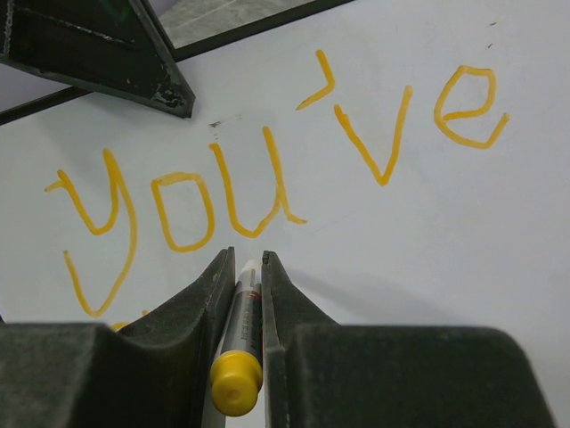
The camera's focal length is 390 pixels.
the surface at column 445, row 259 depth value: 21.5 centimetres.
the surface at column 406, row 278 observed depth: 21.7 centimetres.
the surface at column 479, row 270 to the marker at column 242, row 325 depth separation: 12.3 centimetres.
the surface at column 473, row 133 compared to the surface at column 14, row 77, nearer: The surface at column 473, row 133.
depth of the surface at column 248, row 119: 19.4 centimetres.
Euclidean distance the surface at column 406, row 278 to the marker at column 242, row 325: 14.6 centimetres.
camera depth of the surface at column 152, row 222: 20.1 centimetres.
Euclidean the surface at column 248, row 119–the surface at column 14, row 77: 52.0 centimetres.
